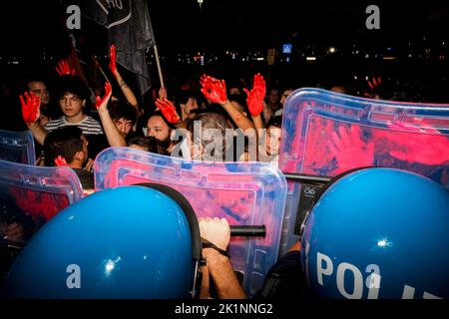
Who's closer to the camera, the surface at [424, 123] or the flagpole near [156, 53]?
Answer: the surface at [424, 123]
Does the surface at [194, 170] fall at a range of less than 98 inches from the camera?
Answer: yes
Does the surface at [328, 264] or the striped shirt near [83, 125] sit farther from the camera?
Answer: the striped shirt near [83, 125]
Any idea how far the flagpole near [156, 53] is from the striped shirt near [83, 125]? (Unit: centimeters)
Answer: 92.1 centimeters
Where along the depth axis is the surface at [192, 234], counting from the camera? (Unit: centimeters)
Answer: 112.6 centimeters
